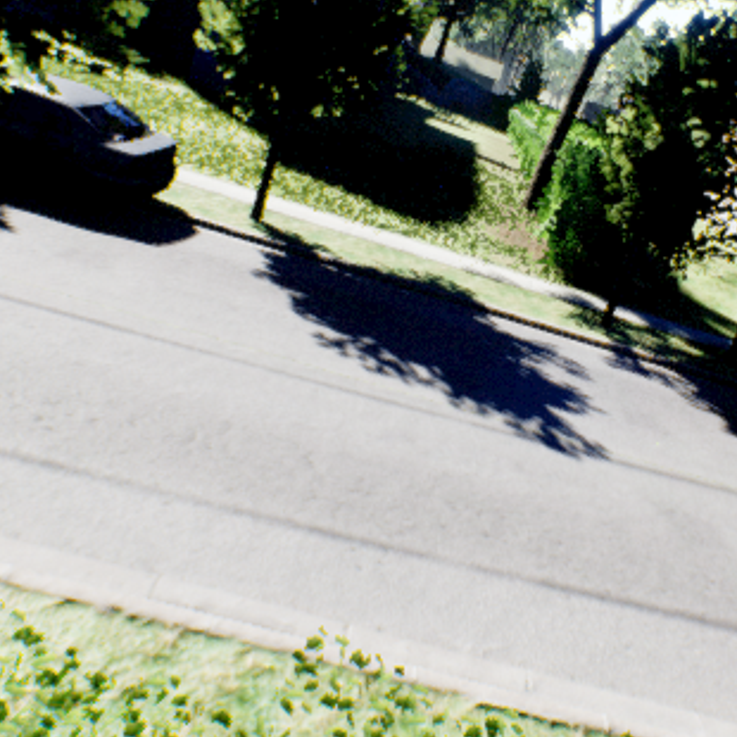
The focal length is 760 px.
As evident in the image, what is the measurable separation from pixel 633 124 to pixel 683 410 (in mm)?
5002

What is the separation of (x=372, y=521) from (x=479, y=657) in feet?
5.23

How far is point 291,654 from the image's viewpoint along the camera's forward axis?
5439mm

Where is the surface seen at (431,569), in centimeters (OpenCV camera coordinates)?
(58, 161, 671)

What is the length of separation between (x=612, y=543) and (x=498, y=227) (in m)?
13.6

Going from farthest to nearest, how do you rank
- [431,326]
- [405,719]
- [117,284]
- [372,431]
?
[431,326] > [117,284] > [372,431] > [405,719]

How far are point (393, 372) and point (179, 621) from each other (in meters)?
5.11

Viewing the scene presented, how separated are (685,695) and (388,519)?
9.14 feet

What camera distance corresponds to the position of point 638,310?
16550 millimetres

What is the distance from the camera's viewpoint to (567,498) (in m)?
8.27

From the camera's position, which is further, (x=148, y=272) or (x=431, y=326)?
(x=431, y=326)

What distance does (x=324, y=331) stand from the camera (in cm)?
1080

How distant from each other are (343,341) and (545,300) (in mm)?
5956

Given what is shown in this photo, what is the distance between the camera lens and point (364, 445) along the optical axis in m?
8.26

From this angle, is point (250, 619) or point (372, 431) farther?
point (372, 431)

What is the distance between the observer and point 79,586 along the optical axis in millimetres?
5601

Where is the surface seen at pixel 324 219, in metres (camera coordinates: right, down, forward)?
(-0.86, -3.18, 16.20)

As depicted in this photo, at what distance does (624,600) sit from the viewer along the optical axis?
6.91m

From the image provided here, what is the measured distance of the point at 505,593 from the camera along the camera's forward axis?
664 centimetres

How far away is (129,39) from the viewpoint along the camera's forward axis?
28.3 metres

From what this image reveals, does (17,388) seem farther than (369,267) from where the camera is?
No

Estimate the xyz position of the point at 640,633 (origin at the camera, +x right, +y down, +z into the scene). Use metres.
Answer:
(2.32, 2.19, 6.56)

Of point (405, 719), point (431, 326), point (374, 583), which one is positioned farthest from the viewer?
point (431, 326)
